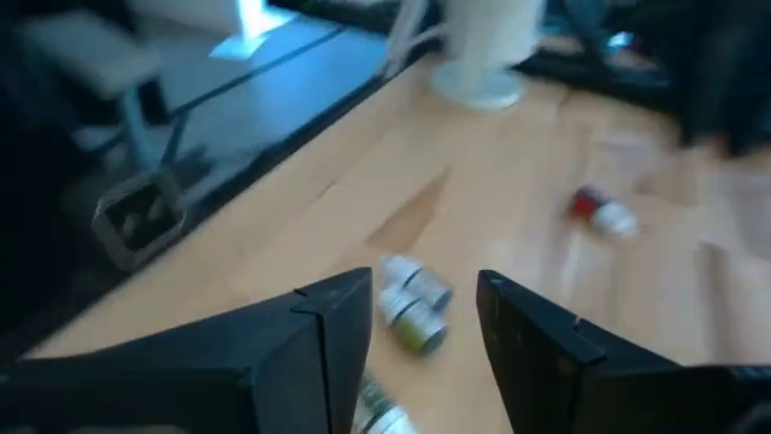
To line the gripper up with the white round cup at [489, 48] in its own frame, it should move 82 mm right and 77 mm up.
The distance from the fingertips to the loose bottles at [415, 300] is 107 mm.
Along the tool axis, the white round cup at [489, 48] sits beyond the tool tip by 313 mm.
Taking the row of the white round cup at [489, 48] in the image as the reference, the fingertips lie below it.
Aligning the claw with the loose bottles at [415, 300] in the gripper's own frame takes 2 mm right and 61 mm down.
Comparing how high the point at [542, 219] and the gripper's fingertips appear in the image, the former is higher.
